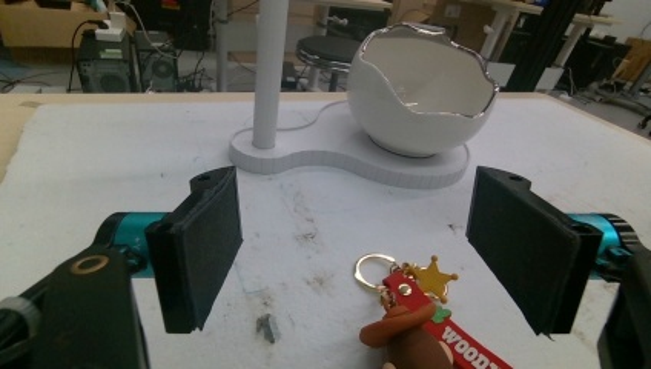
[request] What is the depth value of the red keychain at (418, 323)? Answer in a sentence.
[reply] I'd estimate 161 millimeters.
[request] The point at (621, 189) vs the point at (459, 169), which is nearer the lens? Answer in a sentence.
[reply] It looks like the point at (459, 169) is nearer.
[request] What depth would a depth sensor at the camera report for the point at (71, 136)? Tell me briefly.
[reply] 281 millimeters.
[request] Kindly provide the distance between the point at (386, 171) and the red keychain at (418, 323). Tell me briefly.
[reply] Somewhere around 158 millimeters.
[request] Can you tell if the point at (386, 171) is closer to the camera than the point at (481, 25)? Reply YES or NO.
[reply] YES.
